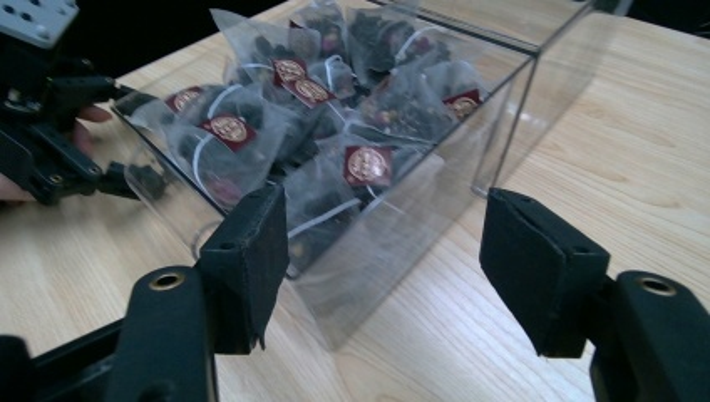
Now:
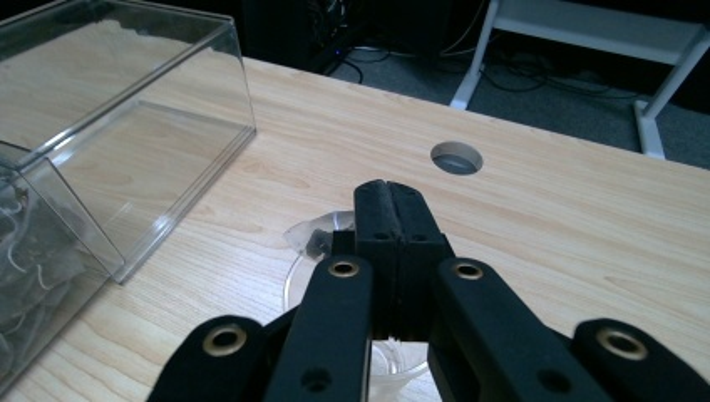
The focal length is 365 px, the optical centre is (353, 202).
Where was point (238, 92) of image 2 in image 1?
[613, 26]
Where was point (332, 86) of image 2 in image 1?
[674, 39]
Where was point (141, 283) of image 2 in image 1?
hidden
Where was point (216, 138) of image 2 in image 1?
[583, 72]
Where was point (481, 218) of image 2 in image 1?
out of view
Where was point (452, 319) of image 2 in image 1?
on the gripper
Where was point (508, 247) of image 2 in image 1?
out of view
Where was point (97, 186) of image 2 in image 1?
[538, 93]
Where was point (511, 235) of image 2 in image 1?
out of view
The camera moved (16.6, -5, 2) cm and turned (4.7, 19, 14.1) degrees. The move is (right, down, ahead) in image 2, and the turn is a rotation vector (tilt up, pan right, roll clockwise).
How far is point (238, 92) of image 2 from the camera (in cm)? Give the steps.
In image 1: (613, 26)
Lens distortion: small
With the camera's turn undone = (613, 26) rotated by (-4.7, -19, -14.1) degrees = (420, 48)
Disparity in x = 420 − 238 = 182 px
Pixels from centre = 420 − 353 = 67 px
Depth = (focal length × move right − pixels from centre × move ahead) ÷ disparity = (365 × 16.6 − 67 × 2) ÷ 182 = (6059 − 134) ÷ 182 = 5925 ÷ 182 = 32.6 cm
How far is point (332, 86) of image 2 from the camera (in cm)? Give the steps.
In image 1: (674, 39)
Lens distortion: small
With the camera's turn undone = (674, 39) rotated by (-4.7, -19, -14.1) degrees = (464, 53)
Disparity in x = 464 − 332 = 132 px
Pixels from centre = 464 − 353 = 111 px
Depth = (focal length × move right − pixels from centre × move ahead) ÷ disparity = (365 × 16.6 − 111 × 2) ÷ 132 = (6059 − 222) ÷ 132 = 5837 ÷ 132 = 44.2 cm
